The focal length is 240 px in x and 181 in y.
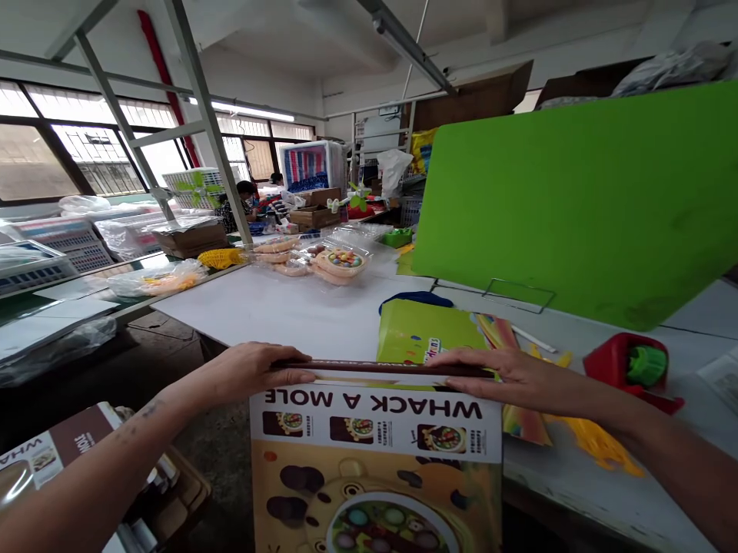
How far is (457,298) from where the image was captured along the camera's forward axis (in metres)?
0.839

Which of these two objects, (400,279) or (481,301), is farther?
(400,279)

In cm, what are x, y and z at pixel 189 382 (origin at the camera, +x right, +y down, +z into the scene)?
(-17.3, 13.8, 20.3)

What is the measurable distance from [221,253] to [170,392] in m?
1.023

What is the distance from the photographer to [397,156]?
85.73 inches

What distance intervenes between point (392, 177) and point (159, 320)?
259.1cm

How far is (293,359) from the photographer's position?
0.928 ft

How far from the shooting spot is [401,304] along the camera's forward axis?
739 mm

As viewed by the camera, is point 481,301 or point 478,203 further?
point 481,301

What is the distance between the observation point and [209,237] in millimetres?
1289

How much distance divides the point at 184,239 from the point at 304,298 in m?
0.916

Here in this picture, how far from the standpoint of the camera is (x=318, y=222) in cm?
155.2

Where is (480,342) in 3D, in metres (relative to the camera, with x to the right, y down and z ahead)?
(0.254, 0.207, 0.638)

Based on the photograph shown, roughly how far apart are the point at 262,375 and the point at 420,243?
2.494 ft

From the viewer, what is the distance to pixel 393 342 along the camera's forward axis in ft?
1.981

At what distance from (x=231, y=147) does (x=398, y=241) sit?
5955 mm

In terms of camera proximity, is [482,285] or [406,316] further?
[482,285]

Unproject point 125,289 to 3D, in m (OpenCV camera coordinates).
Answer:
(-0.966, 0.069, 0.774)

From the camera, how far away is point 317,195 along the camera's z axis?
1.818 meters

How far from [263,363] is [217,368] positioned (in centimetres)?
4.6

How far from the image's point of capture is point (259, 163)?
480.1 centimetres
